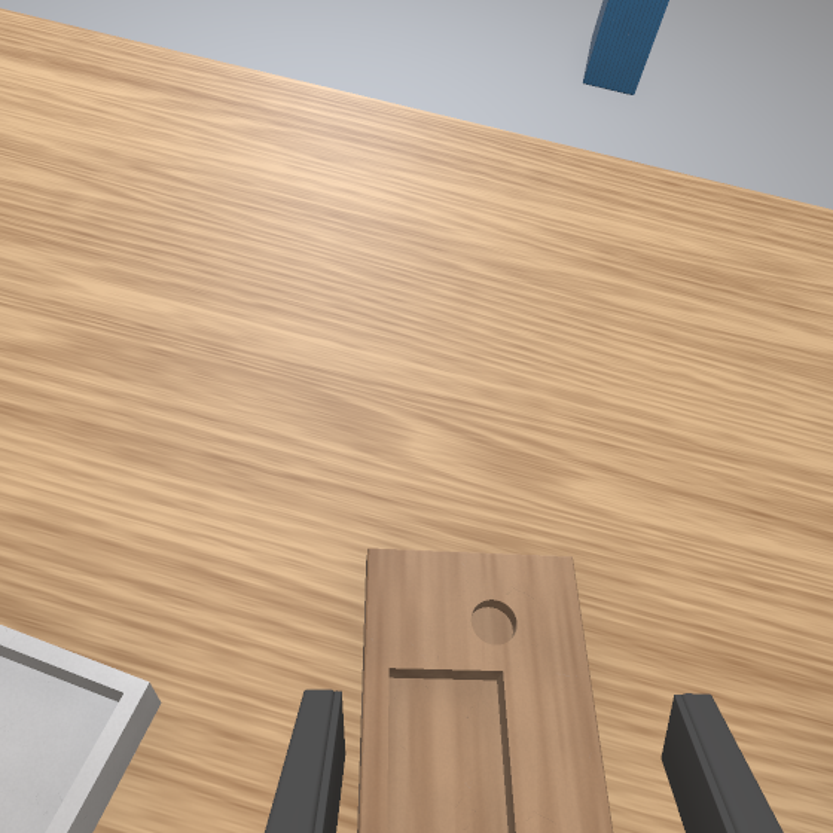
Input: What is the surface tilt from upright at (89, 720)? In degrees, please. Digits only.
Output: 90
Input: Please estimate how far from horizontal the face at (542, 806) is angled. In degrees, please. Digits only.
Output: 0
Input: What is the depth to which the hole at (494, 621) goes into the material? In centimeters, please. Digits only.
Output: 0.6
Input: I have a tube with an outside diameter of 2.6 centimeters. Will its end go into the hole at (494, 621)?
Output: No.
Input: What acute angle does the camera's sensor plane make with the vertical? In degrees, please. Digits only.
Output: 53
